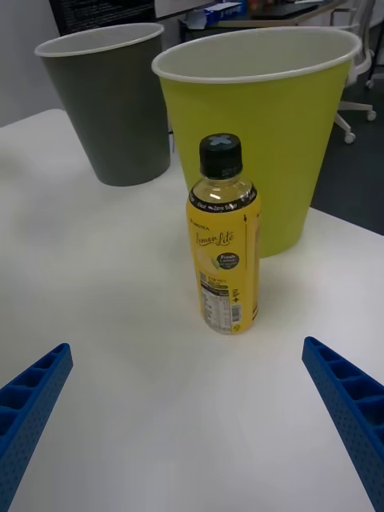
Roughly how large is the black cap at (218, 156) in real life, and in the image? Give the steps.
Actual size ≈ 2.9 cm
Edges: (200, 157), (241, 155)
Size in pixels = √((241 − 200)² + (157 − 155)²) = 41 px
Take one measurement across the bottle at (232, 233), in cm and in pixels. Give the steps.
Actual size ≈ 5.7 cm
Edges: (190, 233), (258, 233)
Size in pixels = 258 − 190 = 68 px
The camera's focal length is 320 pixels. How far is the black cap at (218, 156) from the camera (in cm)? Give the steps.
Distance from the camera = focal length × actual size ÷ size in pixels = 320 × 2.9 ÷ 41 = 22.6 cm
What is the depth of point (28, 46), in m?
1.589
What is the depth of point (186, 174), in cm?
39.1
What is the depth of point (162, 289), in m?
0.404
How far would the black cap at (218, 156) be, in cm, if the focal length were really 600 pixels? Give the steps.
Distance from the camera = focal length × actual size ÷ size in pixels = 600 × 2.9 ÷ 41 = 42.4 cm
